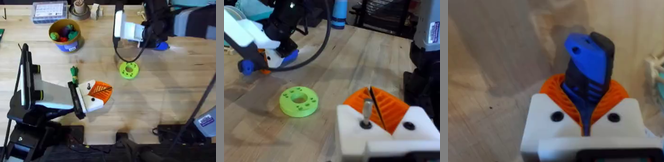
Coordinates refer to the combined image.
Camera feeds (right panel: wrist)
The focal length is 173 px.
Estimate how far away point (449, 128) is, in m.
0.165
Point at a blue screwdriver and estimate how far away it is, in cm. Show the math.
Location: (588, 62)
Opposite edges: (562, 82), (610, 85)
Size in the image = √((610 - 562)² + (85 - 82)²) = 48 px
Real size ≈ 4.7 cm
Distance = focal length × real size / size in the image = 173 × 4.7 / 48 = 16.9 cm
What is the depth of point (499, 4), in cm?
14.2
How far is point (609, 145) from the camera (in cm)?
10.0
